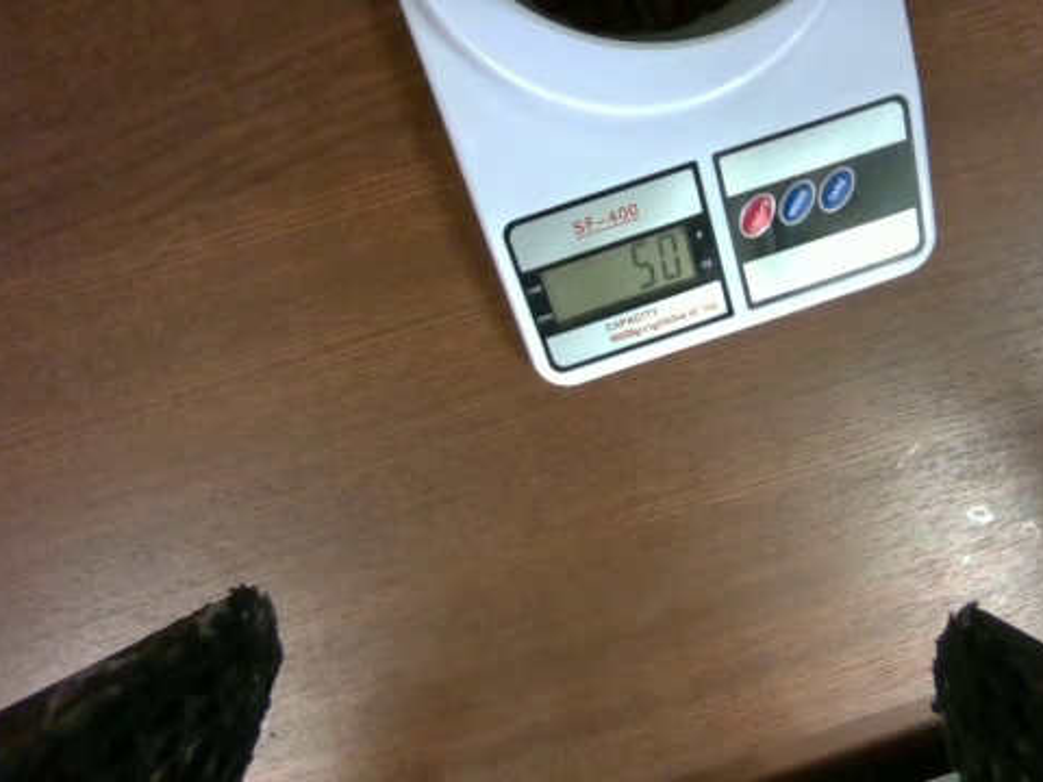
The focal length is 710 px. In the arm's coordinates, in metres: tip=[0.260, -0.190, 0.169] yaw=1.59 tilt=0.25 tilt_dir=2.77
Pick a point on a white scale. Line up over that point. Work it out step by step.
White scale: at (694, 164)
Spot straight below the gripper: (573, 385)
Offset right in the image ≈ 0.040 m
Offset up in the image ≈ 0.077 m
Image right, in the arm's axes = (cos(yaw), sin(yaw)) = (cos(1.59), sin(1.59)) = (-0.019, 1.000)
Image up, in the arm's axes = (-sin(yaw), cos(yaw)) = (-1.000, -0.019)
Move = offset right × image right + offset up × image up = 0.040 × (-0.019, 1.000) + 0.077 × (-1.000, -0.019) = (-0.078, 0.039) m
New position = tip + move = (0.260, -0.190) + (-0.078, 0.039) = (0.182, -0.151) m
Length of the move = √((-0.078)² + 0.039²) = 0.087 m
Already lined up (within 0.02 m)? 0.087 ≥ 0.02, so no
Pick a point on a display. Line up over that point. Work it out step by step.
Display: at (642, 268)
Spot straight below the gripper: (573, 385)
Offset right in the image ≈ 0.025 m
Offset up in the image ≈ 0.043 m
Image right, in the arm's axes = (cos(yaw), sin(yaw)) = (cos(1.59), sin(1.59)) = (-0.019, 1.000)
Image up, in the arm's axes = (-sin(yaw), cos(yaw)) = (-1.000, -0.019)
Move = offset right × image right + offset up × image up = 0.025 × (-0.019, 1.000) + 0.043 × (-1.000, -0.019) = (-0.043, 0.024) m
New position = tip + move = (0.260, -0.190) + (-0.043, 0.024) = (0.217, -0.166) m
Length of the move = √((-0.043)² + 0.024²) = 0.049 m
Already lined up (within 0.02 m)? 0.049 ≥ 0.02, so no
